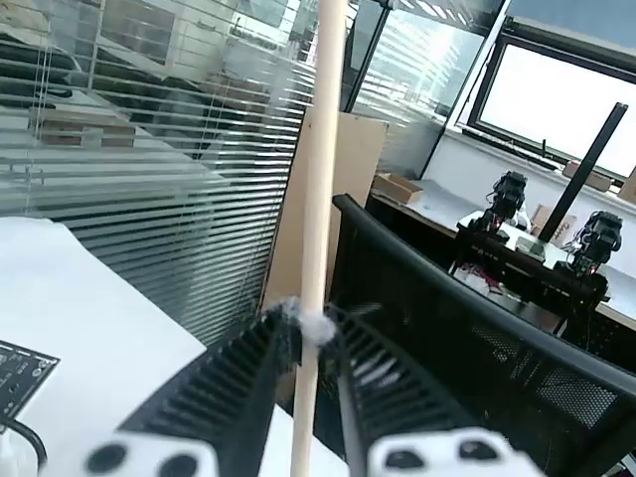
Camera-to-point at (395, 83) range? Roughly is fine. 59 inches
The point at (444, 327) or the point at (499, 104): which one is farther away from the camera? the point at (499, 104)
Find the distance between the point at (224, 229) and the camera. Roughly is fine. 44 inches
Compute the norm of the vector from the point at (499, 104) to the point at (224, 229). Roughly is fine. 55 inches
What is the distance between the point at (395, 83) and the point at (388, 105), measured point to point? Roughly is fine. 3 inches
Which is farther away in this picture, the point at (388, 105) or the point at (37, 323)? the point at (388, 105)
